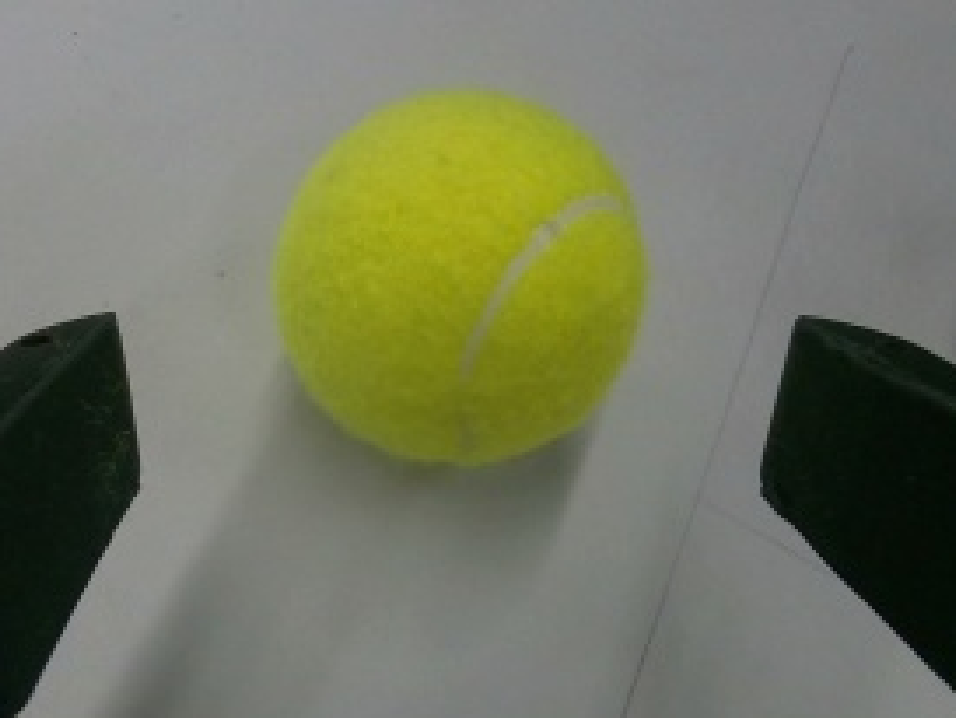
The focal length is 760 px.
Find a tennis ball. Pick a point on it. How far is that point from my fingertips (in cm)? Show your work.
Where the fingertips would meet: pixel (436, 387), depth ~ 10.8 cm
Tennis ball: pixel (460, 253), depth ~ 10.9 cm
Forward = object depth - fingertip depth = 10.9 - 10.8 = 0.1 cm
Right of the fingertips ~ 0.4 cm
Down from the fingertips ~ -1.9 cm
Total distance = sqrt(forward**2 + right**2 + down**2) = sqrt(0.1**2 + 0.4**2 + (-1.9)**2) = 1.9 cm
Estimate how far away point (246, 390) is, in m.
0.16
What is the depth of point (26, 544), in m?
0.07
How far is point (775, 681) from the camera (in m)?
0.16
